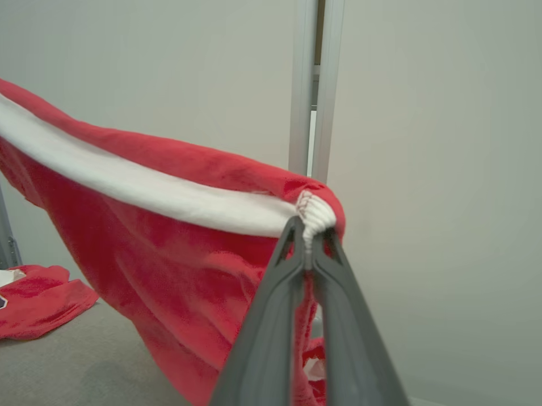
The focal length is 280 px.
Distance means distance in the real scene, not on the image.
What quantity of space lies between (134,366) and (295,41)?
57.6cm

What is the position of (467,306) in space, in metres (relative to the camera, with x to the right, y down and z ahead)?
(0.366, 0.194, 0.482)

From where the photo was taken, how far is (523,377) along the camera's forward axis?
468 mm

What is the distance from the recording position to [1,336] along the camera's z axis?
370mm

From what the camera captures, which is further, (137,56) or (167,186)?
(137,56)

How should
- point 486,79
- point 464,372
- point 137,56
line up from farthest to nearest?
point 137,56 → point 464,372 → point 486,79

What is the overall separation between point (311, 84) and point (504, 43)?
31.7 cm

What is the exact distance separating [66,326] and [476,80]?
0.723 m

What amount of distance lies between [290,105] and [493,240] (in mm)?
442

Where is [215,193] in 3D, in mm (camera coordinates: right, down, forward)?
(-25, -4, 130)

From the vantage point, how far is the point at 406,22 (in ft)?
1.424

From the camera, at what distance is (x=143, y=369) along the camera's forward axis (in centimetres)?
34.7

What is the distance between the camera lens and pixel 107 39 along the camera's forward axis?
0.679m

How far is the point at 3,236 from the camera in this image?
37.91 inches

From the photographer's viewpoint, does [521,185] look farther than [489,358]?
No

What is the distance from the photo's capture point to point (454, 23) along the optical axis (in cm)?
40.6

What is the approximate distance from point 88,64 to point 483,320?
1038mm

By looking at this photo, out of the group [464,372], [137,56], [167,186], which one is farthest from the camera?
[137,56]

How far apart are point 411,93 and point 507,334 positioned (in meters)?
0.473

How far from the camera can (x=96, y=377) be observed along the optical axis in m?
0.332

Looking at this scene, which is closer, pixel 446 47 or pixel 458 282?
pixel 446 47

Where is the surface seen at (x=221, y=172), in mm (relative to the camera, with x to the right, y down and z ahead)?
(-22, -14, 131)

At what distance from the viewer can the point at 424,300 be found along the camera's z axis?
51.1 cm
